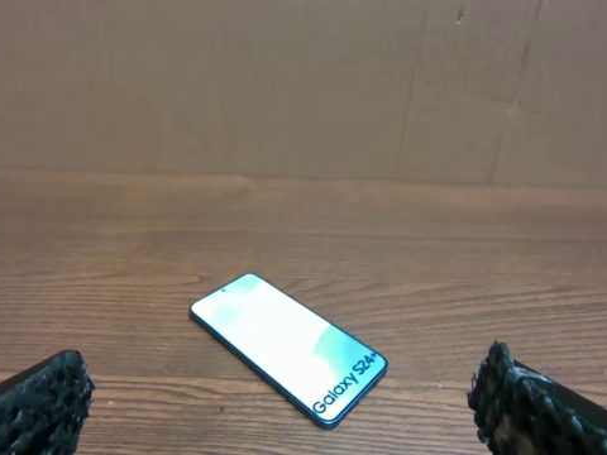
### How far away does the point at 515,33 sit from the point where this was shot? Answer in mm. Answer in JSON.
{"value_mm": 541}

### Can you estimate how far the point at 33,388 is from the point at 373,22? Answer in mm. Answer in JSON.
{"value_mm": 559}

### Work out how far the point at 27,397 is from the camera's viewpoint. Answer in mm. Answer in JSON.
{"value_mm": 72}

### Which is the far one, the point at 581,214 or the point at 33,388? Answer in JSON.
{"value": "point at 581,214"}

